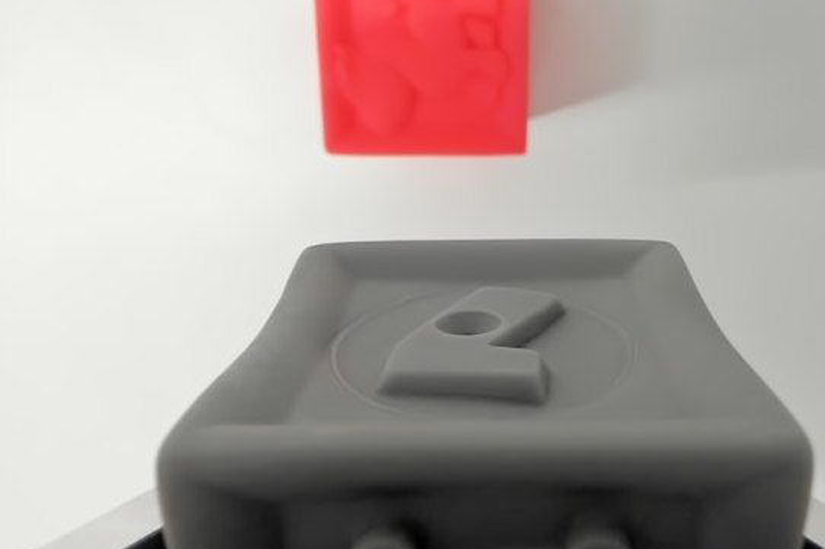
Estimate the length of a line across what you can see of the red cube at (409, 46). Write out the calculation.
Actual size ≈ 5.3 cm
Opposite edges: (320, 46), (527, 46)
Size in the image = 527 - 320 = 207 px
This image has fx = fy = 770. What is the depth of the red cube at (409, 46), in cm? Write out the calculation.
Distance = focal length × actual size / size in the image = 770 × 5.3 / 207 = 19.7 cm
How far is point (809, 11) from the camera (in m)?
0.24
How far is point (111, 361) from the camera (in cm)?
28.0
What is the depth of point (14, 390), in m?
0.28
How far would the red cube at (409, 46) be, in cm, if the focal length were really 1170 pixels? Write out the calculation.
Distance = focal length × actual size / size in the image = 1170 × 5.3 / 207 = 30.0 cm
